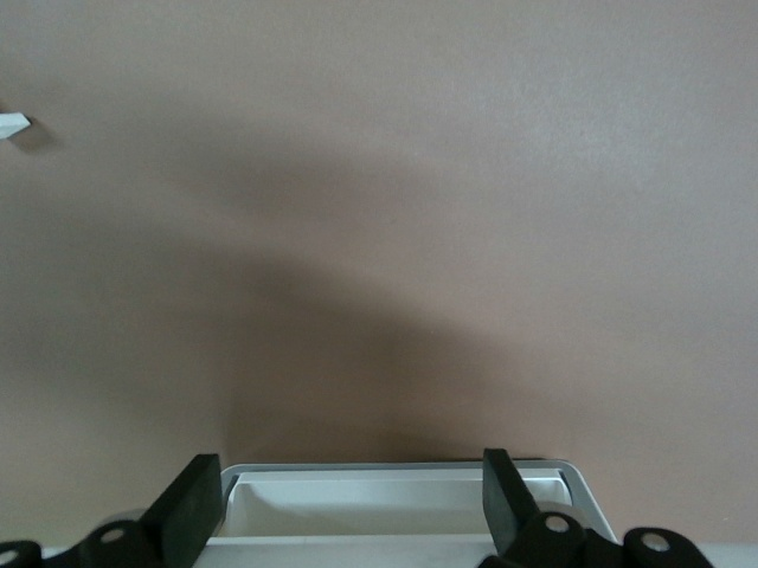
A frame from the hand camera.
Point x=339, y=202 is 0 cm above the table.
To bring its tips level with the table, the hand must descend 17 cm.
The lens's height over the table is 30 cm.
